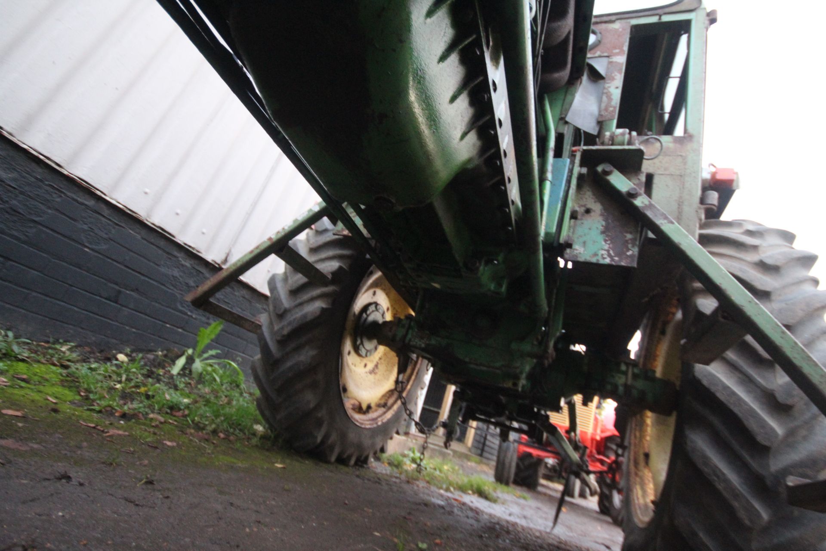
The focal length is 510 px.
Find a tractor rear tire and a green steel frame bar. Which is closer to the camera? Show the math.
Tractor rear tire: pixel (318, 356), depth ≈ 268.7 cm
Green steel frame bar: pixel (252, 260), depth ≈ 236.7 cm
Depths: 236.7 < 268.7
Closer: green steel frame bar
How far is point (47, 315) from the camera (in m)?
3.378
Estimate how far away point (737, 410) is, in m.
1.935
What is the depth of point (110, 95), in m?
3.626
